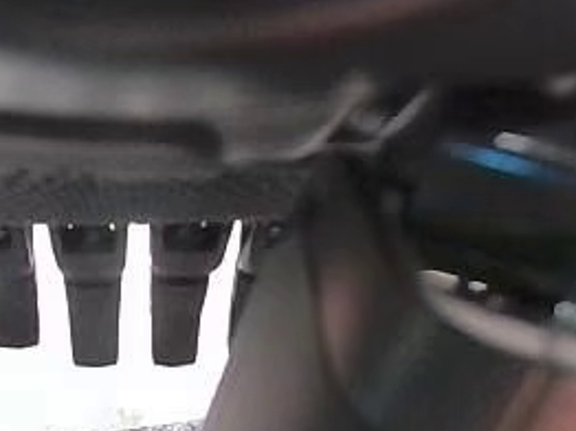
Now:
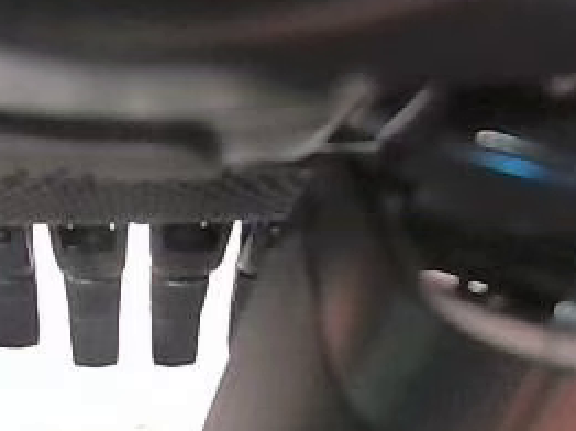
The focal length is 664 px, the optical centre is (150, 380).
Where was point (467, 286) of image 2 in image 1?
on the gripper
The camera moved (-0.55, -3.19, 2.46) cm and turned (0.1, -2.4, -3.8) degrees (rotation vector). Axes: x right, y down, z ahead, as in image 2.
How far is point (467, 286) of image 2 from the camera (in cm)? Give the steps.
In image 1: it moves with the camera, so can't triangulate
Depth by eye ≈ 5.3 cm
